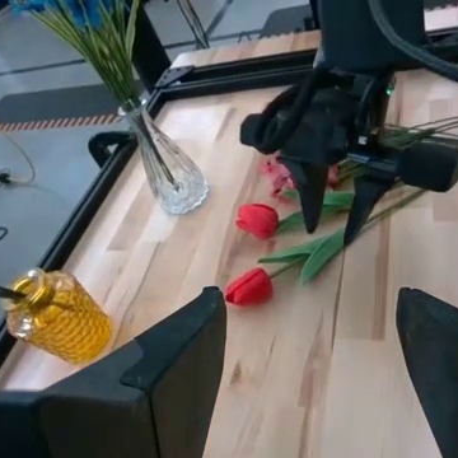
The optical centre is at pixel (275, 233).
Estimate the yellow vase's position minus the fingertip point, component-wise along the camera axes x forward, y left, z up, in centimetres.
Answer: (27.1, 21.1, -6.2)
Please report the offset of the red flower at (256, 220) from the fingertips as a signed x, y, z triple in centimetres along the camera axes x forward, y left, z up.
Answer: (34.0, 3.1, 3.2)
